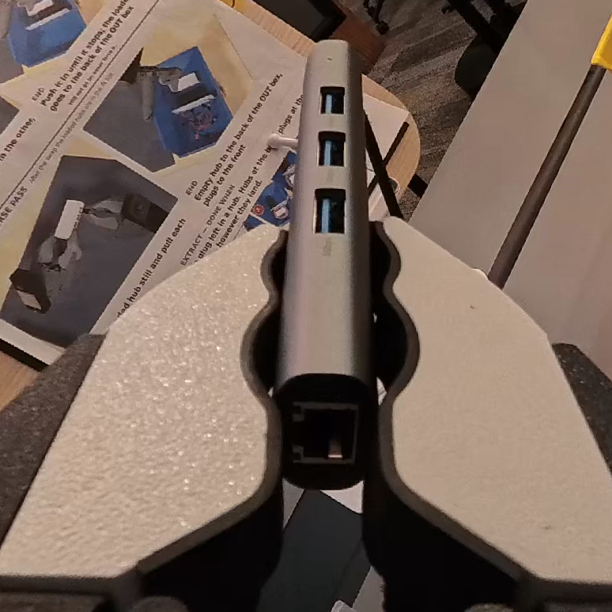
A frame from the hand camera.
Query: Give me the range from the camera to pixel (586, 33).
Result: 62.1 cm
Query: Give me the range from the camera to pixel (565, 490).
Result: 7.3 cm
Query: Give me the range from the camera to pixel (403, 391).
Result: 8.5 cm
